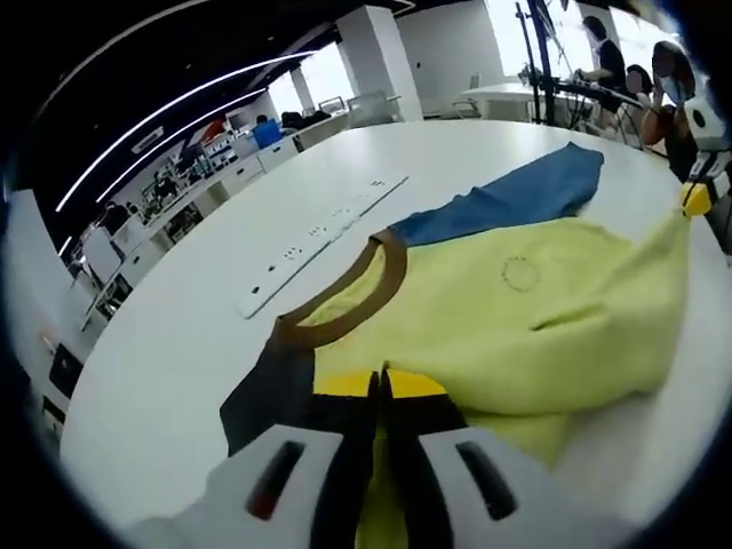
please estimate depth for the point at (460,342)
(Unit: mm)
136
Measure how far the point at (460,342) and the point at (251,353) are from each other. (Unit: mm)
171
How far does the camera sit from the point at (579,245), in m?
0.157
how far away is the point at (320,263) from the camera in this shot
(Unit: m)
0.249
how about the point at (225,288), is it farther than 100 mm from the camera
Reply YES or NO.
YES
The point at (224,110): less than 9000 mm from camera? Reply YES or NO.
YES
